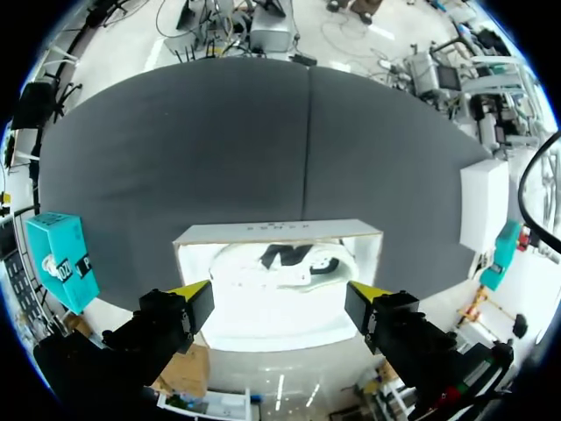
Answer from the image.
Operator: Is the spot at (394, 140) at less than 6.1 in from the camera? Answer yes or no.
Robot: No
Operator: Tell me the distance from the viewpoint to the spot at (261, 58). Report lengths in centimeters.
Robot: Somewhere near 30.4 cm.
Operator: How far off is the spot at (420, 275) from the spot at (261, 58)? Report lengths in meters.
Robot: Looks like 0.789 m.
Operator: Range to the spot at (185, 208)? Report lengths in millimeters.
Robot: The depth is 360 mm.
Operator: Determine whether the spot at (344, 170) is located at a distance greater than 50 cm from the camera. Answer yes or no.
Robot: No
